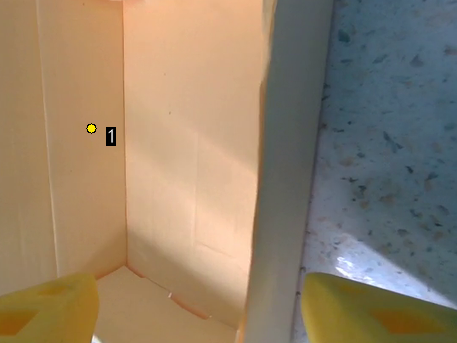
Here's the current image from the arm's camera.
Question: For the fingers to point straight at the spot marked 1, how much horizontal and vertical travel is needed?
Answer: Approximately 0.051 metres left and 0.018 metres up.

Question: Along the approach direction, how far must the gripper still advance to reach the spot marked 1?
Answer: 0.082 metres forward.

